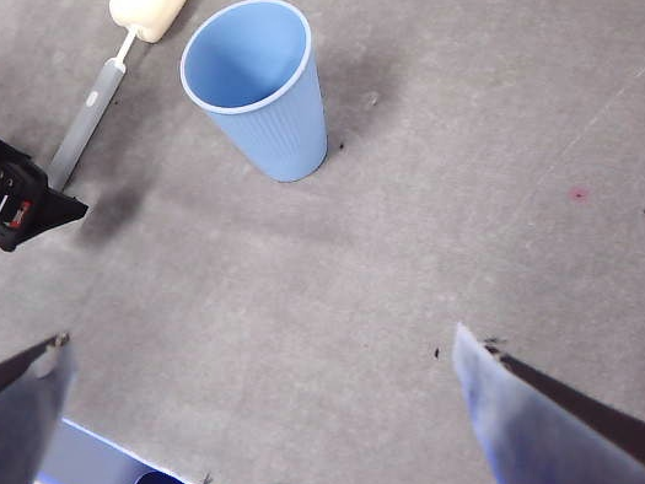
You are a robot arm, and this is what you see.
**How long do you think the cup at (261,84) is? (Unit: centimeters) A rough figure will do. Digits only.**
11

**Guess how far the brush at (96,101) is from the lens. (Unit: centimeters) A rough figure will do. Digits only.**
49

**To grasp the cup at (261,84), what opening width is needed? (Unit: centimeters) A rough figure will do. Digits only.**
8

**What's the z-distance of the cup at (261,84) from the camera? (Unit: centimeters) A rough figure will do. Digits only.**
40

